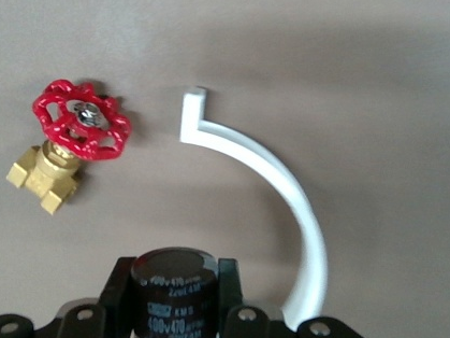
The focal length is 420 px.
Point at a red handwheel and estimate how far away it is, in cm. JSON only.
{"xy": [85, 125], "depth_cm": 20.5}
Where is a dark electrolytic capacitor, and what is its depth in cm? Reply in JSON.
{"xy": [175, 279], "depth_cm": 12.9}
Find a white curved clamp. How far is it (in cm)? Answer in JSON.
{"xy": [302, 305], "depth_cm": 24.2}
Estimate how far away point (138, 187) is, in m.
0.251
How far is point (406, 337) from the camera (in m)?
0.257
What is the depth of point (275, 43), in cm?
22.5
